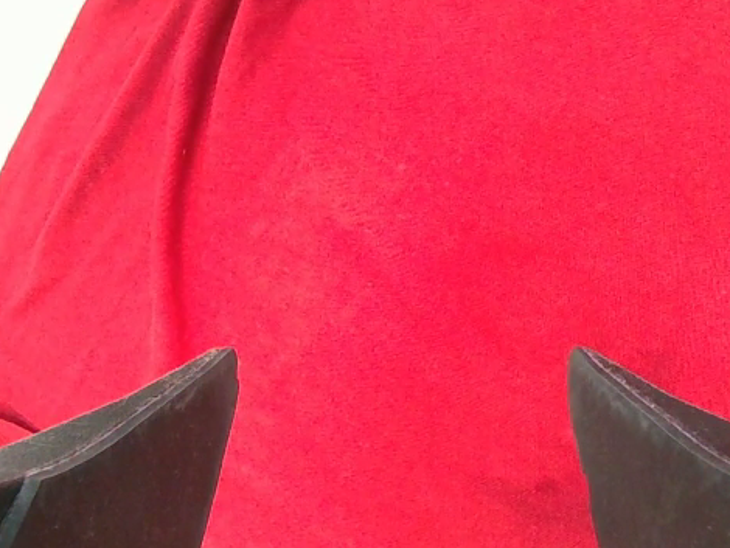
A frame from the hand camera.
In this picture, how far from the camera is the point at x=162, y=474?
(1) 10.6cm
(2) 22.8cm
(1) 10.6cm
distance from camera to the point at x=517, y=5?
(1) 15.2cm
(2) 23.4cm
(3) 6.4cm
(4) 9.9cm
(2) 23.4cm
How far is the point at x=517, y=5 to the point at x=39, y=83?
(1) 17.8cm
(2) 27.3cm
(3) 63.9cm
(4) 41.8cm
(2) 27.3cm
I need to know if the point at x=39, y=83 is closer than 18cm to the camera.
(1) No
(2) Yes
(1) No
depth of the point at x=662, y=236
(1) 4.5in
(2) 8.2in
(2) 8.2in
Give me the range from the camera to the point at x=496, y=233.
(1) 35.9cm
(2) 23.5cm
(2) 23.5cm
